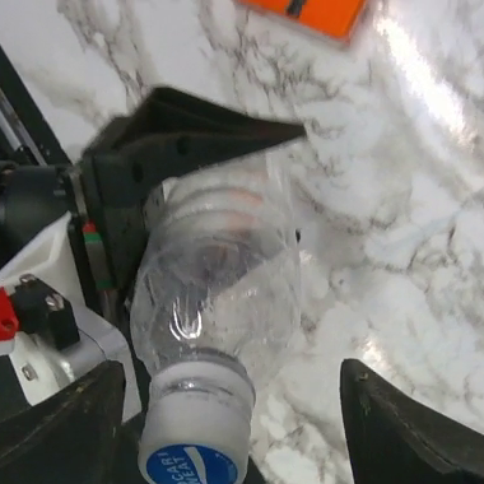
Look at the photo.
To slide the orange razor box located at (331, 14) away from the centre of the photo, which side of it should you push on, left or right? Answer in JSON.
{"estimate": "left"}

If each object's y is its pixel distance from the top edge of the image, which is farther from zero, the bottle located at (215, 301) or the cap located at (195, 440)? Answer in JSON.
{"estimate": "the cap"}

